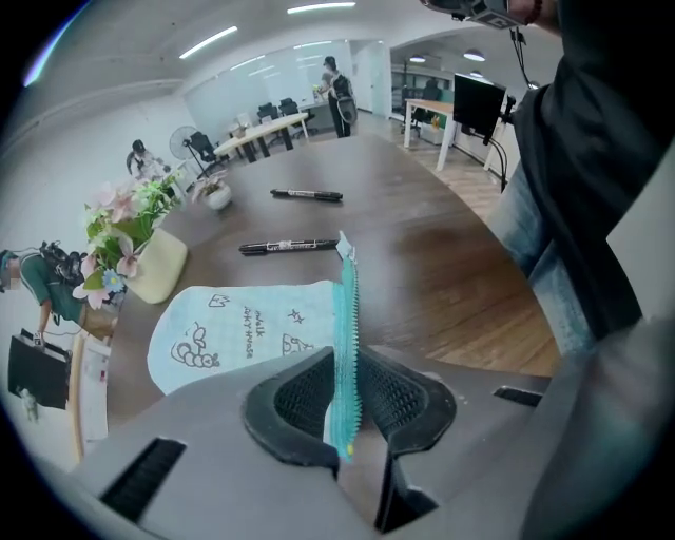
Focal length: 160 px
From where this photo was taken, how far away is point column 466, row 199? Answer in centimeters. Format: JSON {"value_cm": 132.0}
Check whether the distance from the camera to point column 451, row 315 exceeds 29 cm. Format: JSON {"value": false}
Compute the depth of point column 304, row 140 in camera coordinates. Answer in centimeters. Format: JSON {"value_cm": 297.3}
Is point column 303, row 189 at less than 40 cm from the camera? Format: JSON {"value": true}
Figure out whether point column 383, row 176 or point column 309, row 123 is nearer the camera. Format: JSON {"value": "point column 383, row 176"}
Range to point column 477, row 259? Answer in centimeters. Format: JSON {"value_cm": 15.6}
What's the length of the vector from point column 451, row 315 to point column 309, row 123? Answer in centimeters. Format: JSON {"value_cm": 486.5}
Estimate the true distance between point column 466, row 199 and point column 304, row 140. Answer in centimeters. Format: JSON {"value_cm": 346.6}
